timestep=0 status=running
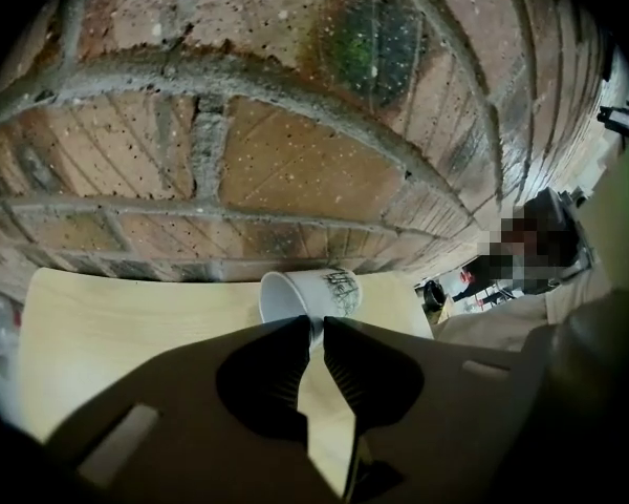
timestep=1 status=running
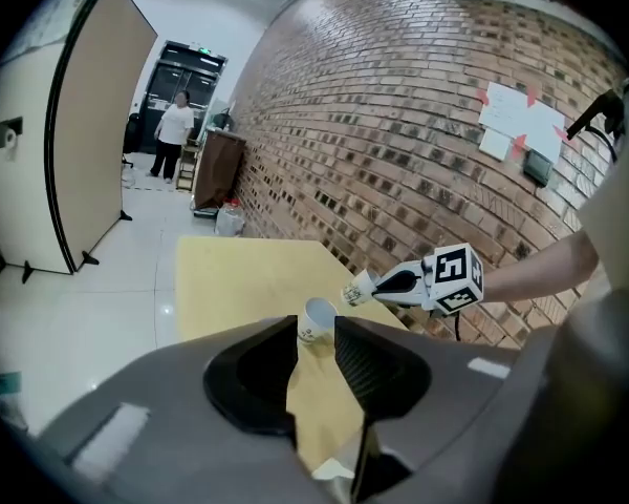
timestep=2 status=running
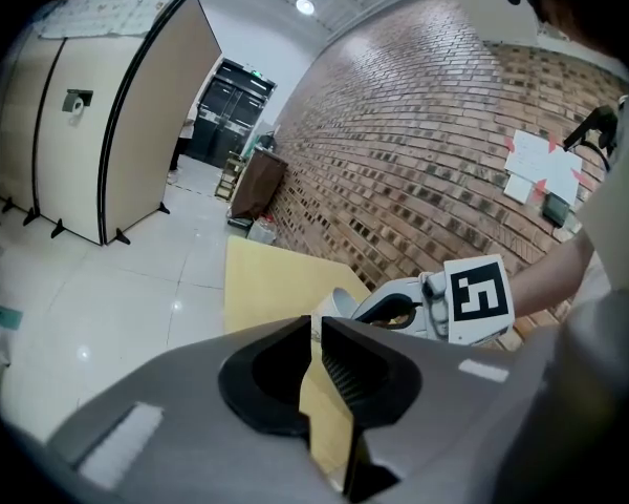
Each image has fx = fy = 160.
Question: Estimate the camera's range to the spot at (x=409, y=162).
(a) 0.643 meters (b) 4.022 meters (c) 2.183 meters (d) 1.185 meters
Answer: (a) 0.643 meters

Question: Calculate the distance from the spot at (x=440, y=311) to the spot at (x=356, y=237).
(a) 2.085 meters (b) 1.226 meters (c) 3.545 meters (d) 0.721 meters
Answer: (d) 0.721 meters

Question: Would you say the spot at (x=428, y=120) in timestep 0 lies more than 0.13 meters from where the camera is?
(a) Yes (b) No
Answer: (b) No

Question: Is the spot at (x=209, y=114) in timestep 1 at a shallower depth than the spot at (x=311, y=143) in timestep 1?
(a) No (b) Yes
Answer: (a) No

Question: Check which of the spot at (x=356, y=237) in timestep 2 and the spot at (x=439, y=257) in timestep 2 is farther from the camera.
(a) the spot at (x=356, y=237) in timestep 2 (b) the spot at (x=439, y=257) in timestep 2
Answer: (a) the spot at (x=356, y=237) in timestep 2

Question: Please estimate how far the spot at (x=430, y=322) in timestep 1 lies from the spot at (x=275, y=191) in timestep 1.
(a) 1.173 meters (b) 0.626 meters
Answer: (a) 1.173 meters

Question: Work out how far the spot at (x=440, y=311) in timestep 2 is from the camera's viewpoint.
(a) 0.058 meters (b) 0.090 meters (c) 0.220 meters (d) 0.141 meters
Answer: (d) 0.141 meters

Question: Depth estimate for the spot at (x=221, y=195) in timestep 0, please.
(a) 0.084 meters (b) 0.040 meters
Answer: (a) 0.084 meters

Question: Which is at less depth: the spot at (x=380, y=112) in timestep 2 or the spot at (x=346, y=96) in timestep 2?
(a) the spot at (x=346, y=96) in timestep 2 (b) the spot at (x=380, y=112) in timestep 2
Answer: (b) the spot at (x=380, y=112) in timestep 2

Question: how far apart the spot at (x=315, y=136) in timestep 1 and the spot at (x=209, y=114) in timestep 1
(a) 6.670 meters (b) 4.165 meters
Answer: (b) 4.165 meters

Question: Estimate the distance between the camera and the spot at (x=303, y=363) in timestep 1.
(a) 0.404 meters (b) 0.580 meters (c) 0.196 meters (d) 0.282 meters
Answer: (d) 0.282 meters

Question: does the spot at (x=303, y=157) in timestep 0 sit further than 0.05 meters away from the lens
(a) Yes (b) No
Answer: (a) Yes

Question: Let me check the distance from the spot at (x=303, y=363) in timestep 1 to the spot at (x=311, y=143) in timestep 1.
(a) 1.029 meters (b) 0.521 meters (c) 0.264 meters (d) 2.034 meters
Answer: (a) 1.029 meters

